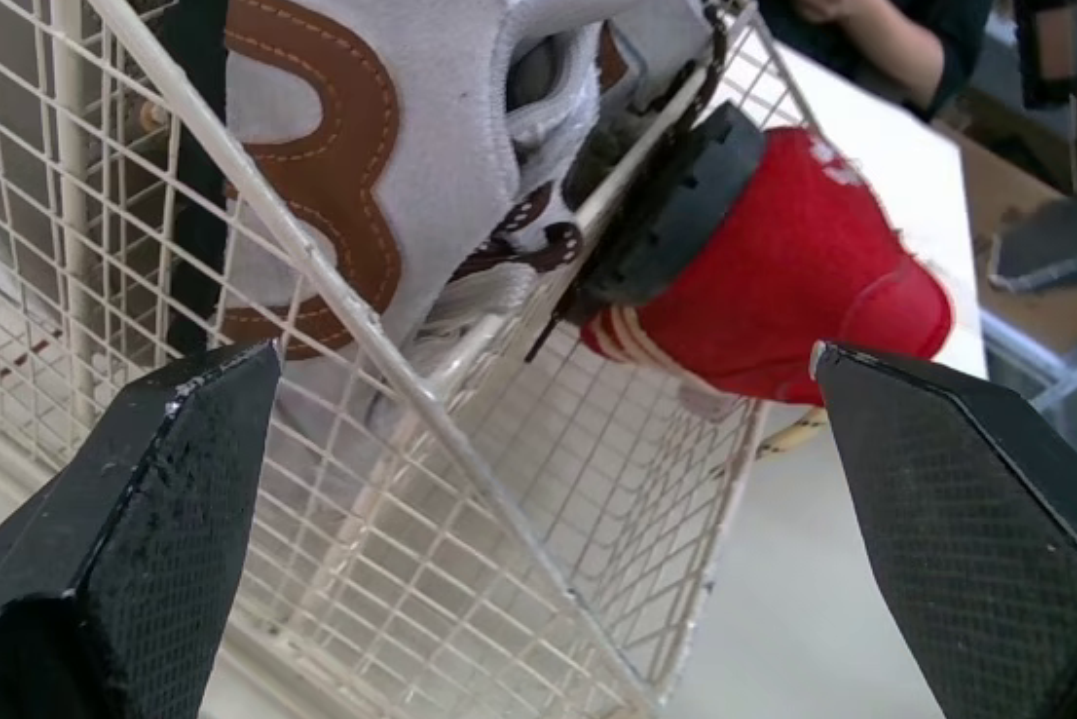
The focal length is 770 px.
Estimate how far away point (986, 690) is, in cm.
6.7
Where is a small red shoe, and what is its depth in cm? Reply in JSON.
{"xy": [807, 265], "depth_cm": 16.3}
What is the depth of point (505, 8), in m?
0.11
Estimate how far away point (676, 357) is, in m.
0.19
